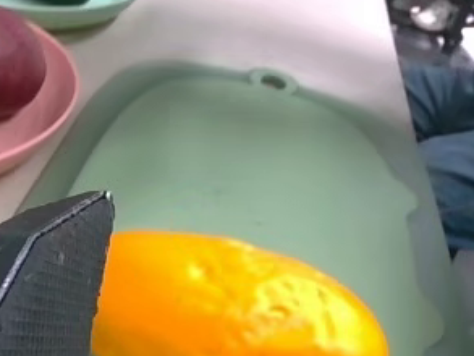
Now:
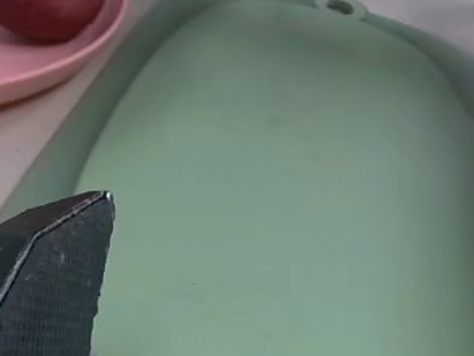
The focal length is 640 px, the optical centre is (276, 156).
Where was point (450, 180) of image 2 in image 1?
[380, 239]
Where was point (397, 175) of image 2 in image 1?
[332, 237]
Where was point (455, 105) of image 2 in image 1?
[381, 170]
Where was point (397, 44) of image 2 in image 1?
[327, 115]
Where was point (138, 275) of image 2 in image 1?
hidden
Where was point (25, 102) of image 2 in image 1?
out of view
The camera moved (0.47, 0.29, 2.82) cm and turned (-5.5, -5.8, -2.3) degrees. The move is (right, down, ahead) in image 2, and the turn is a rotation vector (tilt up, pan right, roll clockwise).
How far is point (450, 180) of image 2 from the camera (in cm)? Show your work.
In image 1: (380, 239)
Lens distortion: small
With the camera's turn undone = (380, 239) rotated by (5.5, 5.8, 2.3) degrees = (444, 184)
Shift in x = 444 − 450 = -6 px, too small to triangulate
Depth ≈ 29.7 cm
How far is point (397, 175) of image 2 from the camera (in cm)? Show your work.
In image 1: (332, 237)
Lens distortion: small
With the camera's turn undone = (332, 237) rotated by (5.5, 5.8, 2.3) degrees = (395, 179)
Shift in y = 179 − 175 = 4 px, too small to triangulate
Depth ≈ 29.0 cm
